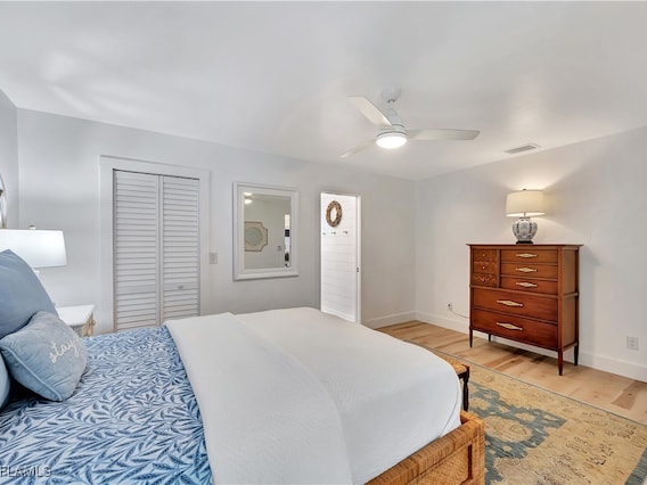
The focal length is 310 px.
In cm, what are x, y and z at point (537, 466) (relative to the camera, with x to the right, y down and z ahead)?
(124, 130, 172)

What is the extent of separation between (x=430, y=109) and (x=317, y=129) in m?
1.02

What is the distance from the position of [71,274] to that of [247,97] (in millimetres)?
2193

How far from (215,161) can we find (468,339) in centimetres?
383

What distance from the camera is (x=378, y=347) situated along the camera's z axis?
1.70m

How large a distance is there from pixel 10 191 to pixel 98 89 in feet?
3.57

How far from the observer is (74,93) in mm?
2333

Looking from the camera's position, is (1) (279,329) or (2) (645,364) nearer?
(1) (279,329)

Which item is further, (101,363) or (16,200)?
(16,200)

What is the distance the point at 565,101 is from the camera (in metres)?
2.25

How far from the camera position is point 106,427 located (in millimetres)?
1001

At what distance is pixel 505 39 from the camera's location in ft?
5.22

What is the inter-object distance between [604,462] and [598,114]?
2.57 meters

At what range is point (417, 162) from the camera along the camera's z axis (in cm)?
399

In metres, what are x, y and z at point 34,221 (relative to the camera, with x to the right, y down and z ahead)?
(-2.40, -0.18, 2.67)

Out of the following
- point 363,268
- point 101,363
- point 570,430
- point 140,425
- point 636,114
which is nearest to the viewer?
point 140,425

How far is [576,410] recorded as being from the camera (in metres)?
2.25

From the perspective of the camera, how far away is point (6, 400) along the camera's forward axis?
1.10 meters

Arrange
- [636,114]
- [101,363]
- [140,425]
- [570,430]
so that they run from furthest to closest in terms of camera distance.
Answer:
1. [636,114]
2. [570,430]
3. [101,363]
4. [140,425]

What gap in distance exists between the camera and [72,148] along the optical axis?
9.14 ft

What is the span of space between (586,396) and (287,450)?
112 inches

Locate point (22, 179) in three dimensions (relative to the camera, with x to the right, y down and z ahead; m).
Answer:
(-2.45, -0.52, 2.62)

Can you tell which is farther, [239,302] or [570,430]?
[239,302]
